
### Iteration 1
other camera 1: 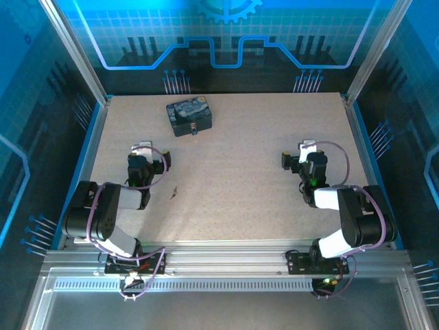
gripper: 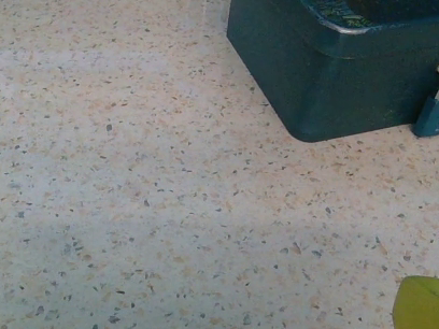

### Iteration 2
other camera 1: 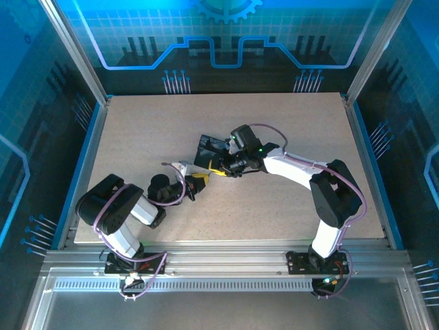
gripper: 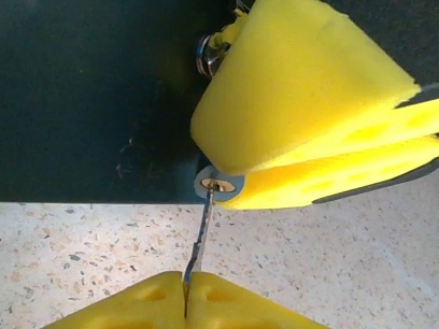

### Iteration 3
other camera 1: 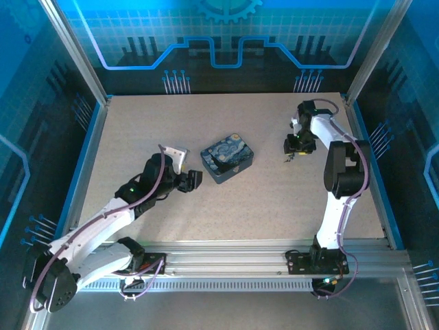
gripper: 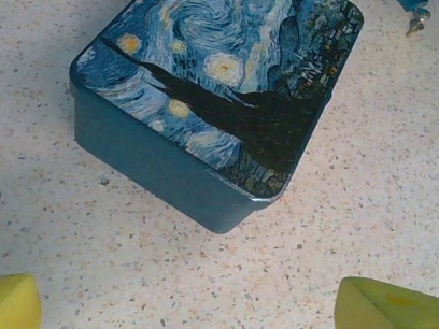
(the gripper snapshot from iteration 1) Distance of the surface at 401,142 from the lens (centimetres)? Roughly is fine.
25

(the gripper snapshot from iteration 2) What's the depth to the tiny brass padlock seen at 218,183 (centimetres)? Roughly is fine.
10

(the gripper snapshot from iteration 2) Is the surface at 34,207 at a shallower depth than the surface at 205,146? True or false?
False.

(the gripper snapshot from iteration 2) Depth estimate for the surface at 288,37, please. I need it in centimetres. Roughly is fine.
7

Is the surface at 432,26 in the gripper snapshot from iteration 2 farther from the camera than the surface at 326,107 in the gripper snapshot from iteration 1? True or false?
False.

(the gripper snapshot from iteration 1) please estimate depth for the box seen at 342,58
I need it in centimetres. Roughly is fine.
20

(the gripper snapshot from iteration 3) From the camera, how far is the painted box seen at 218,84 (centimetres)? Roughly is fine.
23

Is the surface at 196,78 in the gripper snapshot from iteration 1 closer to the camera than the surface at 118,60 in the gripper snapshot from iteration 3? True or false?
False.

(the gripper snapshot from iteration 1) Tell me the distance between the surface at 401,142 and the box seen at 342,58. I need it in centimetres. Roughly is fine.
8

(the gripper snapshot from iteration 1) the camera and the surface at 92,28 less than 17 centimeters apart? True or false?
False.

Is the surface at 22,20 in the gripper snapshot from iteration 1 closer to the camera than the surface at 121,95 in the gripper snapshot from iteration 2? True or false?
False.

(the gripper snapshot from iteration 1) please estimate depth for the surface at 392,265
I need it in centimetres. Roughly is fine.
20

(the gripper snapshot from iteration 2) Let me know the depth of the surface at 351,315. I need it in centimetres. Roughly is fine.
27

